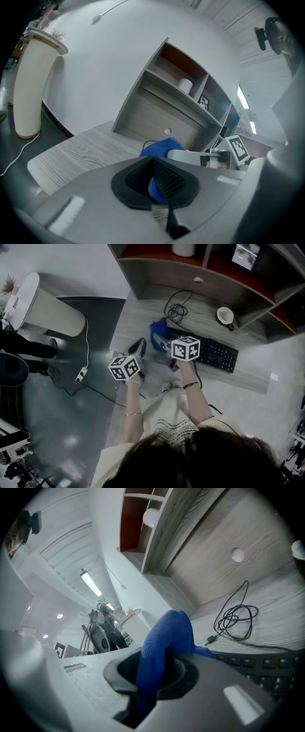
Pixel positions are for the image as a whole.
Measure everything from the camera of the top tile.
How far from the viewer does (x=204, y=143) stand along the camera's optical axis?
0.49 m

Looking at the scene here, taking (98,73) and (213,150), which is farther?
(98,73)

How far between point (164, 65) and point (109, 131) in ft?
1.71

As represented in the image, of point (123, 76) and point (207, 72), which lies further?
point (123, 76)

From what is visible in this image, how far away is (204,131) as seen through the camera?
0.53 metres

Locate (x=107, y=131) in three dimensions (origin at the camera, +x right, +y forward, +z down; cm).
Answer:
(-20.7, 30.2, 4.5)

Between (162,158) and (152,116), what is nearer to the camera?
(162,158)

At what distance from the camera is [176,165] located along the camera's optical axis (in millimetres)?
81

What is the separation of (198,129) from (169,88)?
1.328 feet

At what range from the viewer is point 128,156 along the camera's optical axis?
0.23m

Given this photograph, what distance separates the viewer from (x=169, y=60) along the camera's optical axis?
15.66 inches

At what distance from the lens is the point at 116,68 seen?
406mm

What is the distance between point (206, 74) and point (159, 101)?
34.6 centimetres

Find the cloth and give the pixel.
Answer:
(162, 148)

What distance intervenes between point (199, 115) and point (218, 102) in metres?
0.26

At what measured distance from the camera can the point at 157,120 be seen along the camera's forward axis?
48.3 cm

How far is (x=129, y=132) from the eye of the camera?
0.43 metres

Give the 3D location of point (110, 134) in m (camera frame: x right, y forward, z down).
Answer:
(-0.185, 0.291, 0.058)
